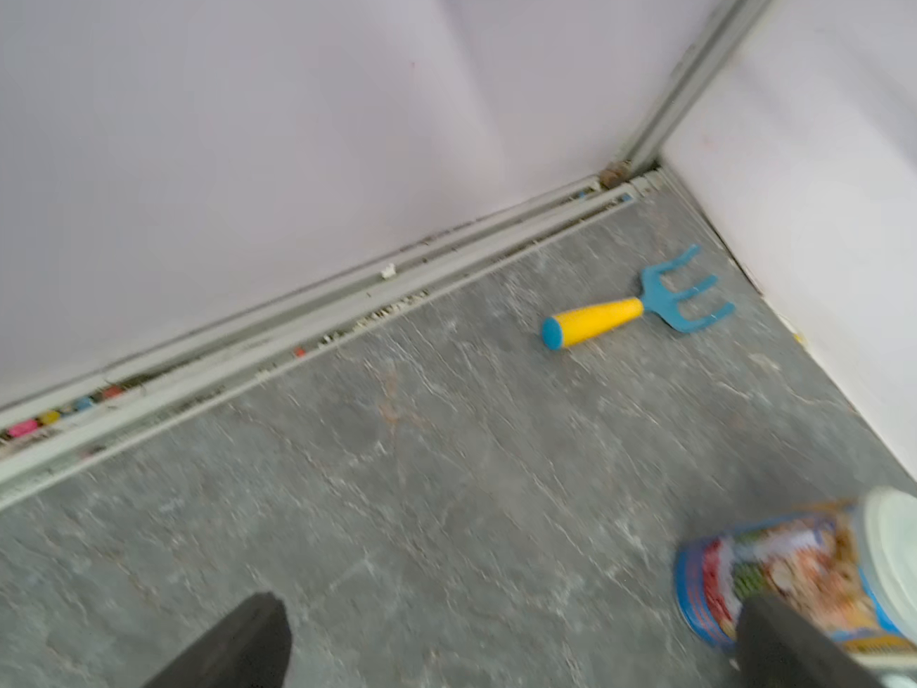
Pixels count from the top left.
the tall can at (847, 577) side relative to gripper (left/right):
right
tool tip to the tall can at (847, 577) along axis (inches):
3.7
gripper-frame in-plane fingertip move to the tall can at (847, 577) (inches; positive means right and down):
(6.5, 4.2)
